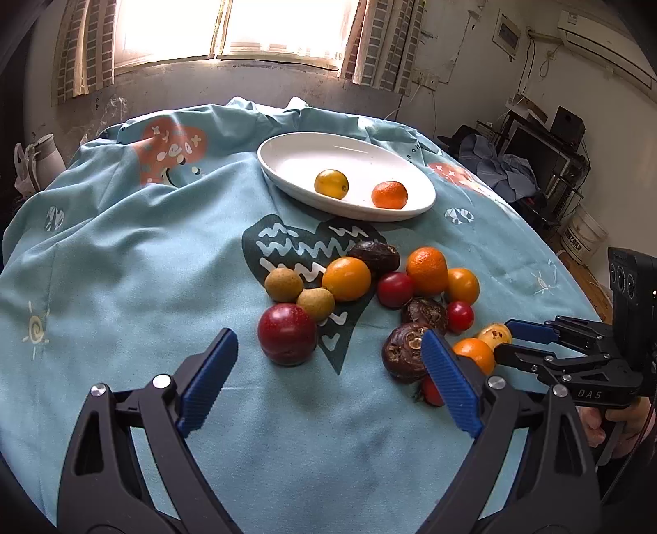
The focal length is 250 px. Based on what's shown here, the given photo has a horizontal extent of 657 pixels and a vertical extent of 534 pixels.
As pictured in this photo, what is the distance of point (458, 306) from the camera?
7.83 inches

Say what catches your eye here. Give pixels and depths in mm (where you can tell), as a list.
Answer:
- yellow citrus (331,184): 271 mm
- spotted yellow fruit (496,335): 172 mm
- bucket (583,234)
- light blue printed cloth (123,267): 164 mm
- white plate (296,158): 370 mm
- dark red plum (288,339): 140 mm

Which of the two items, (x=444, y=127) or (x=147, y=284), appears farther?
(x=444, y=127)

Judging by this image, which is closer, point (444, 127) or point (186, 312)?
point (186, 312)

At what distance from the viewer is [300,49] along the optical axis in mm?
792

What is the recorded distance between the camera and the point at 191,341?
0.484ft

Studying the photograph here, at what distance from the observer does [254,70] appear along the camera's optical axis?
2.660 feet

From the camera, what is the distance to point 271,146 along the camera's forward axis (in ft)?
1.12

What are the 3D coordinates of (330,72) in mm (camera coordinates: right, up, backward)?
(10, 850, -914)

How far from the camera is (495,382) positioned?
6.6 centimetres

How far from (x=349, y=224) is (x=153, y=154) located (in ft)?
0.92

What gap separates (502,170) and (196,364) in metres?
1.37

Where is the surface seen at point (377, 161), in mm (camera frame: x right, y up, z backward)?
(89, 178, -423)

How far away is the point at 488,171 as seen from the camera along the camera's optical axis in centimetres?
95.8

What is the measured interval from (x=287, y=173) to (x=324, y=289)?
0.682ft

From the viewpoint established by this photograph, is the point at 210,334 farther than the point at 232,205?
No

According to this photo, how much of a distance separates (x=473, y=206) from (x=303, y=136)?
0.32 metres

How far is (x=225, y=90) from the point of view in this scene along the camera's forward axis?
2.731 ft
